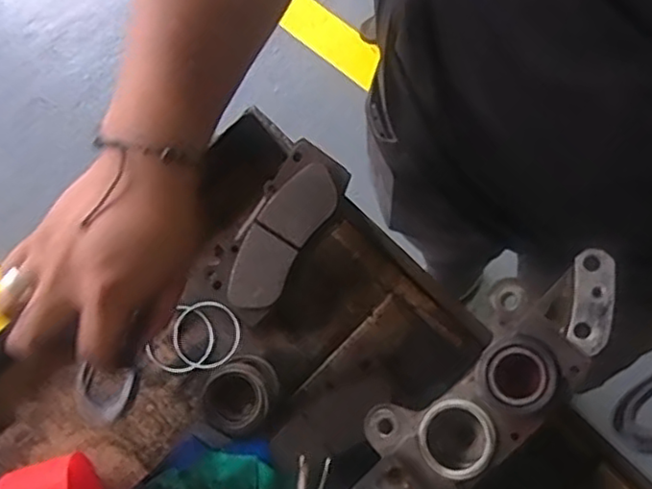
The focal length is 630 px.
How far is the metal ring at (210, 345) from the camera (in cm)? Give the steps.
Endpoints: (172, 335), (241, 335)
Actual size ≈ 5.5 cm
Size in pixels = 241 − 172 = 69 px
Distance = focal length × actual size ÷ size in pixels = 630 × 5.5 ÷ 69 = 50.2 cm
